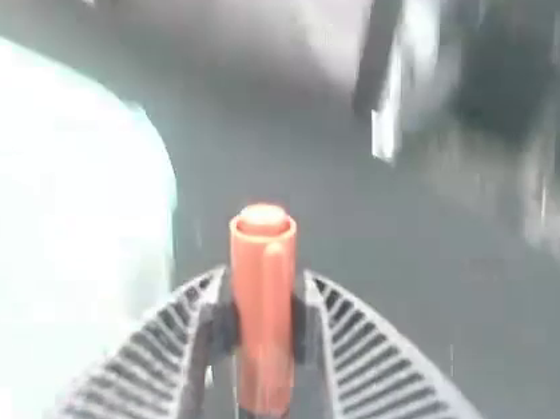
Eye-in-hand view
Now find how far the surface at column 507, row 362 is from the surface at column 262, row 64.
Roughly 330 mm
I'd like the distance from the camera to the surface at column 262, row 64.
Roughly 557 mm
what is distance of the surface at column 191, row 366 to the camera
Roughly 100 mm
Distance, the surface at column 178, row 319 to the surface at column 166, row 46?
Roughly 489 mm
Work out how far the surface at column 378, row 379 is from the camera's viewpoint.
Roughly 95 mm
